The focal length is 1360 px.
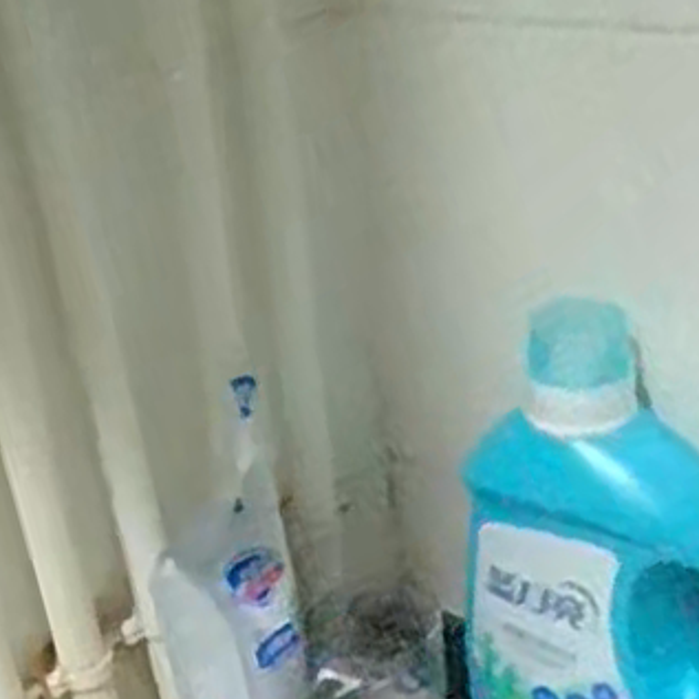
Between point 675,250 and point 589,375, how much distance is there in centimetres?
9.5

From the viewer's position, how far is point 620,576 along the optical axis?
68.9cm

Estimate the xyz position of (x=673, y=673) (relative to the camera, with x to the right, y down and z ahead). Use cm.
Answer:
(16.9, 16.9, 70.6)

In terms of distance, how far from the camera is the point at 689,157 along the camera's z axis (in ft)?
2.73

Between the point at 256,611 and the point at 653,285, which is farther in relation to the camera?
the point at 653,285

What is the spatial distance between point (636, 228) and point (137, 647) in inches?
15.63

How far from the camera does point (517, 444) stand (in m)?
0.70

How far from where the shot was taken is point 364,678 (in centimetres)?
72.9

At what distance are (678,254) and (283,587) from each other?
12.91 inches

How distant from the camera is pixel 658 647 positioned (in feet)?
2.29

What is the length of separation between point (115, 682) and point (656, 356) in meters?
0.40

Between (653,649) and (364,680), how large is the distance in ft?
0.50

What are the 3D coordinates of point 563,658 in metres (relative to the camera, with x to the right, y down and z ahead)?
(0.116, 0.168, 0.735)

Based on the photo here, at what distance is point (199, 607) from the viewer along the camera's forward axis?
2.236ft

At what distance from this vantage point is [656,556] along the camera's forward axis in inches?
26.80

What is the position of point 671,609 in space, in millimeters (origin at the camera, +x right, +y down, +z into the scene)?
(163, 132, 687)

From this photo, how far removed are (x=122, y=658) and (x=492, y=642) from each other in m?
0.20

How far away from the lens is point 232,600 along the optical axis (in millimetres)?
691

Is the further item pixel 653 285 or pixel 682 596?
pixel 653 285

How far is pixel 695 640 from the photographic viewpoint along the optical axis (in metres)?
0.69
